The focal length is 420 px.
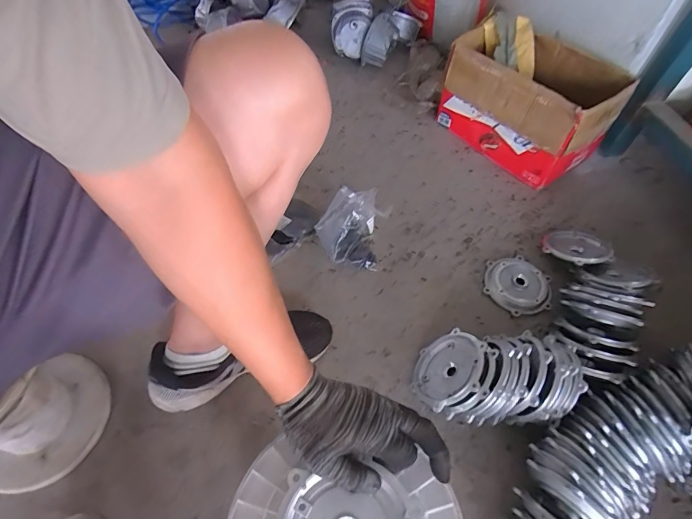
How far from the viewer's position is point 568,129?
86.1 centimetres

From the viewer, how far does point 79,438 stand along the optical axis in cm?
64.2

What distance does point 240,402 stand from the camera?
2.184 ft

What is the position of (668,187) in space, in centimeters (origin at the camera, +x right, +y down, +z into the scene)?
(78.4, -17.5, 101.3)

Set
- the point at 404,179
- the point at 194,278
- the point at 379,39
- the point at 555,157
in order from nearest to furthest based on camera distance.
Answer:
the point at 194,278 < the point at 555,157 < the point at 404,179 < the point at 379,39

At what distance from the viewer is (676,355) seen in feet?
2.174

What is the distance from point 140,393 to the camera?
655mm

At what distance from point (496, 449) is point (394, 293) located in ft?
1.038

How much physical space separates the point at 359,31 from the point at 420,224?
0.683m

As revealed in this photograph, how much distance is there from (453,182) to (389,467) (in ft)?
2.491

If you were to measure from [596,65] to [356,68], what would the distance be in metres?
0.649

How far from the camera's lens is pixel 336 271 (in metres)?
0.823

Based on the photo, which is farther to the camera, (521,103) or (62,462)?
(521,103)

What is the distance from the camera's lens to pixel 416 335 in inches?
29.73

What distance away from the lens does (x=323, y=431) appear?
0.381 m

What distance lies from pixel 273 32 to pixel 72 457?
2.148ft

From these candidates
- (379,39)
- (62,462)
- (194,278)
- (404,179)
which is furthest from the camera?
(379,39)

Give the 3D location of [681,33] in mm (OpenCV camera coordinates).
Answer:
(681, -459, 845)

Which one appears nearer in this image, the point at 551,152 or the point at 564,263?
the point at 564,263

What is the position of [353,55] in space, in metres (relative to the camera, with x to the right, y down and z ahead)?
(0.025, -0.626, 1.280)

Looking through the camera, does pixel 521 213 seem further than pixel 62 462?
Yes

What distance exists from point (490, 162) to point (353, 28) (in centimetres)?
58.5

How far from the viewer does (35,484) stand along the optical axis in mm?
591
